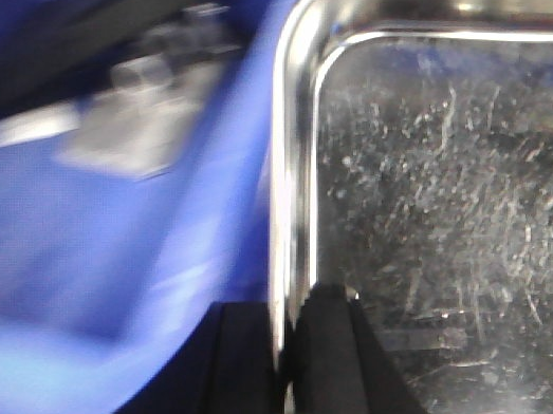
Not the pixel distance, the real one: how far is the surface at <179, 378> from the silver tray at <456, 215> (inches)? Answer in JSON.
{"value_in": 4.0}

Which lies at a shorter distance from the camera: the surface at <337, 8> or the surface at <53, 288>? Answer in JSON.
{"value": "surface at <337, 8>"}

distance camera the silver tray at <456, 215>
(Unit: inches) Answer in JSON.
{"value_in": 6.0}

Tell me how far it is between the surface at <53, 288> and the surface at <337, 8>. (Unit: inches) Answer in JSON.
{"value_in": 12.2}

